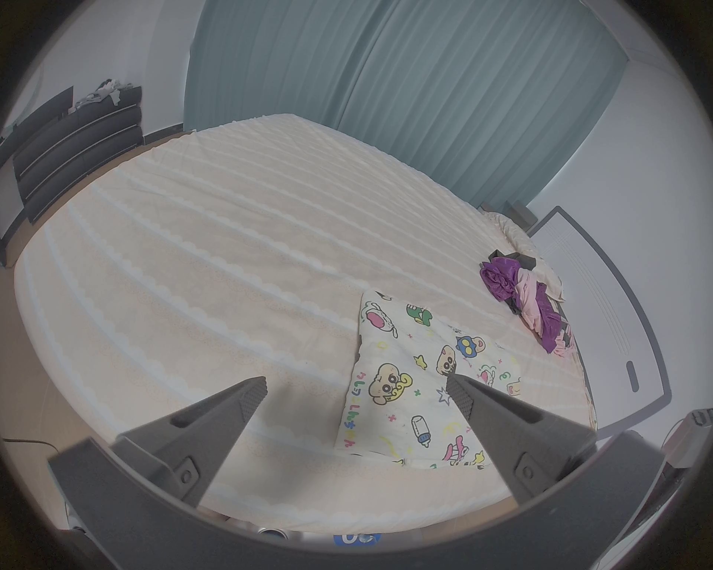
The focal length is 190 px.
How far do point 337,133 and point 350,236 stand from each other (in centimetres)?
96.8

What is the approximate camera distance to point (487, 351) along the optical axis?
0.302 meters

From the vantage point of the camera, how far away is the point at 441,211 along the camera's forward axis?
2.423 feet

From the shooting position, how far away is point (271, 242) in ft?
0.958

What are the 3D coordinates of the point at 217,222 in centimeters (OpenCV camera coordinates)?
(-22.9, -10.4, 27.0)

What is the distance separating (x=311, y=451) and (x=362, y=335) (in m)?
0.141

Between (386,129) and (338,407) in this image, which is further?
(386,129)

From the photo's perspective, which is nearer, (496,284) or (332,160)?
(496,284)

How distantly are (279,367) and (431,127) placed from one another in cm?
163.4

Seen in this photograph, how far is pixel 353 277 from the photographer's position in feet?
1.046

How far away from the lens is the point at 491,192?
1383 mm

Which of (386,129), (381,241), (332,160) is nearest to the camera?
(381,241)

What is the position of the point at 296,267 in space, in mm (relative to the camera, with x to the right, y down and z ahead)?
(-89, -28, 284)

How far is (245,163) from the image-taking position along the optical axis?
404mm

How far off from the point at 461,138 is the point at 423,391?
1.649 m

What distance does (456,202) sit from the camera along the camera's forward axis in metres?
0.986

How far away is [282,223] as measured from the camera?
12.83 inches

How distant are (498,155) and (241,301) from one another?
1.839 meters

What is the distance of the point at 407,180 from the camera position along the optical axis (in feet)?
2.654

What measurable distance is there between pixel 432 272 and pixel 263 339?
0.371 m

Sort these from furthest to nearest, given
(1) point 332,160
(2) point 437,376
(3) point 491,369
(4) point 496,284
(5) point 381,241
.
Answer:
1. (1) point 332,160
2. (4) point 496,284
3. (5) point 381,241
4. (3) point 491,369
5. (2) point 437,376

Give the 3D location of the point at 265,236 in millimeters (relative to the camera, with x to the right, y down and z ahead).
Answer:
(-148, -81, 294)
